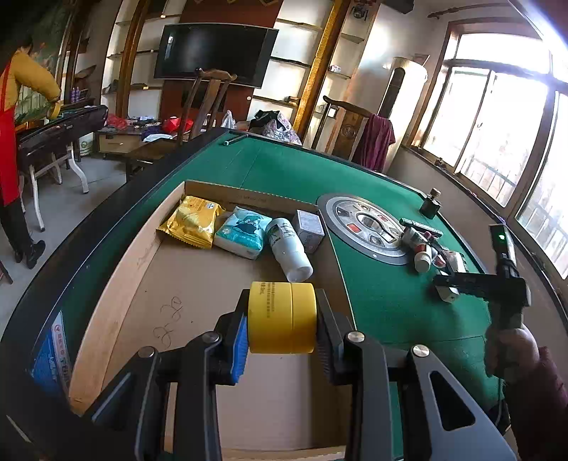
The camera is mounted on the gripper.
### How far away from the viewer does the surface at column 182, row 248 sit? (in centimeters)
Its depth is about 23.2 cm.

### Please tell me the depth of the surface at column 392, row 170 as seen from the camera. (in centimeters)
It's 198.8 cm away.

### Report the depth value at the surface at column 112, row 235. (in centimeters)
The surface at column 112, row 235 sits about 20.9 cm away.

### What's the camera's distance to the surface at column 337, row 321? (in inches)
Somewhere near 3.6 in.

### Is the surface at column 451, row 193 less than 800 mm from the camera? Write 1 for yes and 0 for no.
0

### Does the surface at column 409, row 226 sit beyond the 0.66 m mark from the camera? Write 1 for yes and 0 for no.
0

